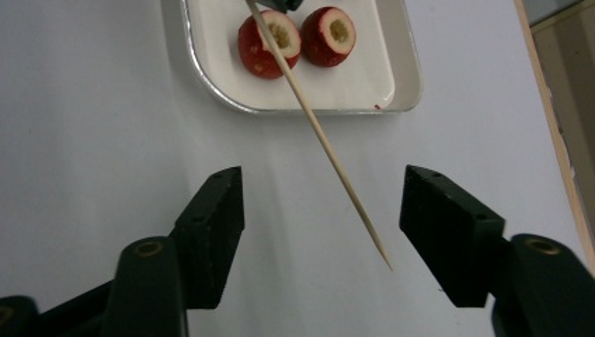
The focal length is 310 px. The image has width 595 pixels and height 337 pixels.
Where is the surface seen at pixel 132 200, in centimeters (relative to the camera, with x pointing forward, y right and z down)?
(11.9, -6.4, 1.3)

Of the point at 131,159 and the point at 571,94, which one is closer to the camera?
the point at 131,159

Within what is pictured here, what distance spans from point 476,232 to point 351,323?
0.116m

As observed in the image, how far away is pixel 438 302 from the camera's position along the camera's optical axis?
19.6 cm

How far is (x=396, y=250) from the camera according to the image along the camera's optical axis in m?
0.186

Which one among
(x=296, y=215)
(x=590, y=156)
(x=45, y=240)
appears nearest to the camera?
(x=45, y=240)

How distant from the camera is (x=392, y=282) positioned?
17.9 centimetres

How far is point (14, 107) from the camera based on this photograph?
0.106m

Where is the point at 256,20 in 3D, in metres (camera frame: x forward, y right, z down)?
(0.128, -0.017, -0.062)

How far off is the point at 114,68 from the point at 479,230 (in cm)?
14.0

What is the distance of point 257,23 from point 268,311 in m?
0.127

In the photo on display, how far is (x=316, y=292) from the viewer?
153mm

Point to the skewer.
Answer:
(330, 149)

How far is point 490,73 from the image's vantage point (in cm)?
29.5

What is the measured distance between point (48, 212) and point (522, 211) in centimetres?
33.9

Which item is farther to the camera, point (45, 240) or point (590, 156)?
point (590, 156)

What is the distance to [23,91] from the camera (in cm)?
10.8

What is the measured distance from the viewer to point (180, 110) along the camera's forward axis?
0.445ft
